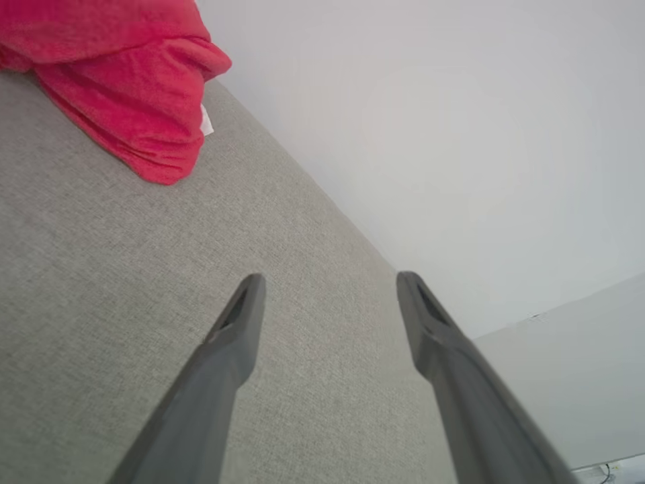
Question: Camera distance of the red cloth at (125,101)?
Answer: The red cloth at (125,101) has a depth from the camera of 20 cm.

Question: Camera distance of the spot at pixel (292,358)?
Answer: The spot at pixel (292,358) has a depth from the camera of 24 cm.

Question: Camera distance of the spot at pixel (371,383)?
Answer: The spot at pixel (371,383) has a depth from the camera of 29 cm.

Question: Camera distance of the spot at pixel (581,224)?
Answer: The spot at pixel (581,224) has a depth from the camera of 61 cm.

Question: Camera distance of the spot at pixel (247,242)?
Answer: The spot at pixel (247,242) has a depth from the camera of 26 cm.

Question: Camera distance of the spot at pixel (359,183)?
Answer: The spot at pixel (359,183) has a depth from the camera of 61 cm.

